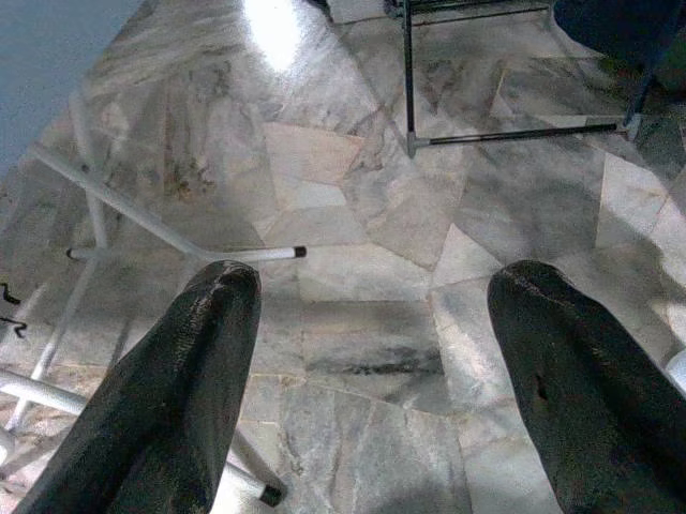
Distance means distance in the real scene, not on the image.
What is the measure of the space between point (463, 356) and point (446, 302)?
0.109 meters

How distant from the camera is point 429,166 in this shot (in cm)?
103.6

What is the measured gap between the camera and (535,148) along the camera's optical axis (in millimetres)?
1033

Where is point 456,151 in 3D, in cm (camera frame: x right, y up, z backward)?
(26.5, 25.8, -105.6)

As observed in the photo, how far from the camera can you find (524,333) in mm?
84

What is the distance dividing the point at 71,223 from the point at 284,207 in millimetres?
543

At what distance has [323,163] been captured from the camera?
1081 mm

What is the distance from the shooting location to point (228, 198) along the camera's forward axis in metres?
1.036

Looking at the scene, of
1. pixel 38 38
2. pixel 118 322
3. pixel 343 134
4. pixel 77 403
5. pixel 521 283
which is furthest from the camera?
pixel 343 134

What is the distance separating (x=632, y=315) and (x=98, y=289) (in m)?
1.050

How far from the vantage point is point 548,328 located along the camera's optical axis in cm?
7.4

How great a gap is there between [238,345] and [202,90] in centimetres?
140.8

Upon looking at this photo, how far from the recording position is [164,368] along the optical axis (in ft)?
0.203

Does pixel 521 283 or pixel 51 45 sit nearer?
pixel 521 283

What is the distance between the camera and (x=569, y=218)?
2.973 ft

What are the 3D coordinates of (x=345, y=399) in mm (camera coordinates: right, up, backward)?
(-2, -241, -738)

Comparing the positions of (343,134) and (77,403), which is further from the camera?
(343,134)

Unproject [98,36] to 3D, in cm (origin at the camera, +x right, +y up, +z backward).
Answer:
(-13.6, 12.1, -23.6)

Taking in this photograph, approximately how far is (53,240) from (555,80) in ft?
4.446

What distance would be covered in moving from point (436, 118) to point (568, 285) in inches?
44.30

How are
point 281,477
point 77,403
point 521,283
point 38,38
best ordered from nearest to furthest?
point 521,283
point 38,38
point 77,403
point 281,477

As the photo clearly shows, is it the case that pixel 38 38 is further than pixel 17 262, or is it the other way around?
pixel 17 262

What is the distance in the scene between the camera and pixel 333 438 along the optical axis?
0.705 metres
